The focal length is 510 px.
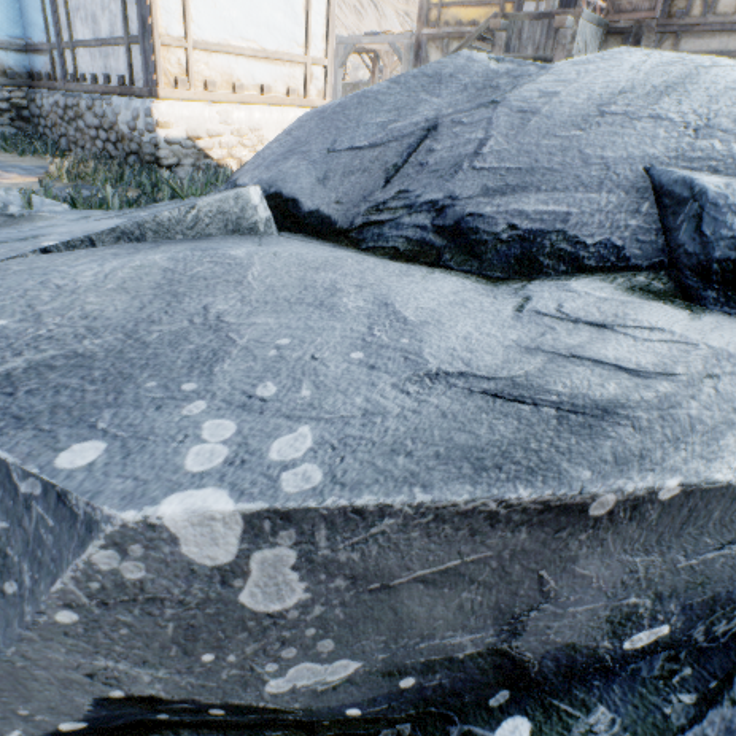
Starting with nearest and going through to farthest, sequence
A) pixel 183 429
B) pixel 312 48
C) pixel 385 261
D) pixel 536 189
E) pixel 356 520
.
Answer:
pixel 356 520 → pixel 183 429 → pixel 385 261 → pixel 536 189 → pixel 312 48

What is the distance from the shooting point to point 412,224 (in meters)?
3.46

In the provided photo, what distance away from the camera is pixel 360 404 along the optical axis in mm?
1936

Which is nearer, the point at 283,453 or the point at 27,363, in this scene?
the point at 283,453

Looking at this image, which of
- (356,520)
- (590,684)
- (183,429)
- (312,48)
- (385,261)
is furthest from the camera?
(312,48)

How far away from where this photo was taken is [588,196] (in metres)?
3.21

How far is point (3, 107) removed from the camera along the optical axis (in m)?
8.58

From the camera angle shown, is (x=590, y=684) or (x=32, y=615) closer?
(x=32, y=615)

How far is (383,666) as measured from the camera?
2215 millimetres

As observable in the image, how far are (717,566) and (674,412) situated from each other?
0.64m

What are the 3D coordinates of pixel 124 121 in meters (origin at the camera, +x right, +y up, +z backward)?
(-3.23, 3.27, -6.39)

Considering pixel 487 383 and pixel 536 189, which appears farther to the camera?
pixel 536 189

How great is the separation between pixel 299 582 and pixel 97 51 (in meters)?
8.12

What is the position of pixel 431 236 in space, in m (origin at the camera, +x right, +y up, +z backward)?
(0.42, 0.90, -3.41)

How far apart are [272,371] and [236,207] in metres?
1.63

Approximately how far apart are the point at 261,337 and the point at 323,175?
2.23 m

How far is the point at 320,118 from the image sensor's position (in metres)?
4.28

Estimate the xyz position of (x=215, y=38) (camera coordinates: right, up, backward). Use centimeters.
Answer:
(-201, 432, -633)

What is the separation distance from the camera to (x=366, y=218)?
11.9 feet

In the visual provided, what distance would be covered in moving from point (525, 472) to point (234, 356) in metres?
1.18

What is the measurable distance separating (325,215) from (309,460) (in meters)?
2.52

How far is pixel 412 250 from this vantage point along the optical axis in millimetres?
3395

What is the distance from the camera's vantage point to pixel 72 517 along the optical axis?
1.48 m
